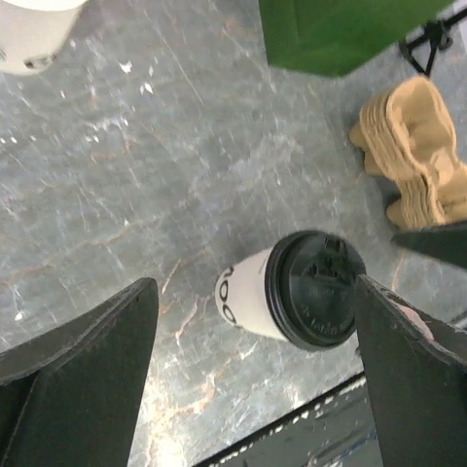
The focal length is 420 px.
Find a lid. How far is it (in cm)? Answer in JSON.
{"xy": [317, 267], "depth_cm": 30.2}
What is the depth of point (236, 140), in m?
0.428
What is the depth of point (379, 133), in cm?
45.8
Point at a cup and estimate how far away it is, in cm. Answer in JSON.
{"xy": [285, 291], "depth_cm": 28.9}
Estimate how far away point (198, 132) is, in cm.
40.6
